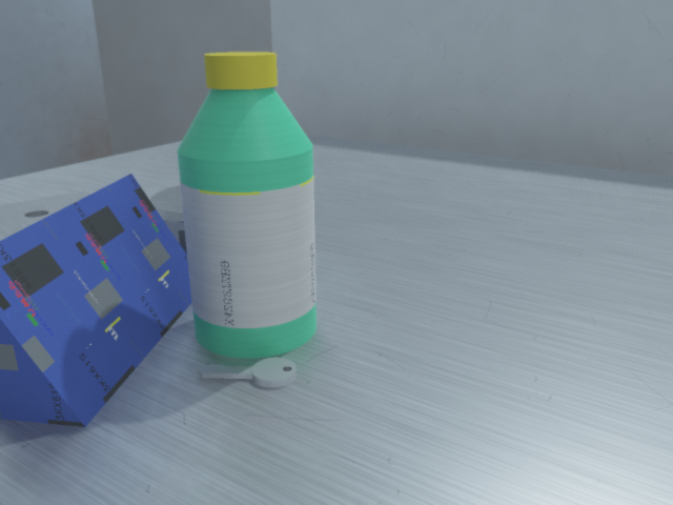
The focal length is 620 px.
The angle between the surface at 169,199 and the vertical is 90°.
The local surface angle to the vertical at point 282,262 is 0°.
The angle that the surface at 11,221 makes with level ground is 0°.
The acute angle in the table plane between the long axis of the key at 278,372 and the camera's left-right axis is 12°.
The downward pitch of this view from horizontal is 21°.
